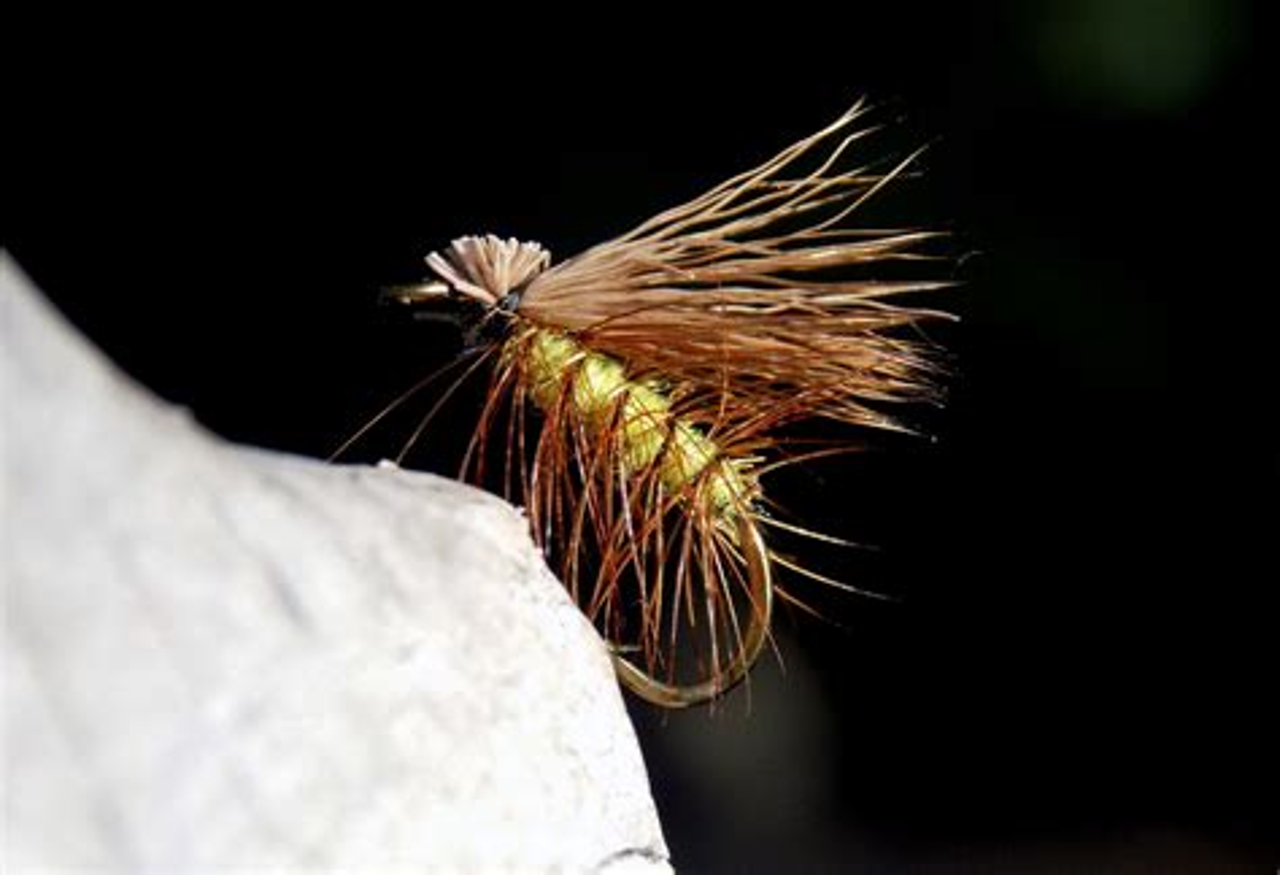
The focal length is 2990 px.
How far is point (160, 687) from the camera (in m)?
0.061
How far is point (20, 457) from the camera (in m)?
0.060
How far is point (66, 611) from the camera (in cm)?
6.0
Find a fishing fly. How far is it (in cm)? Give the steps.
Pixel: (689, 395)
Edges: (576, 600), (862, 103)
Apparent size = √((862 - 576)² + (600 - 103)²) = 573 px
Physical size ≈ 1.5 cm
Depth = focal length × physical size / apparent size = 2990 × 1.5 / 573 = 7.8 cm
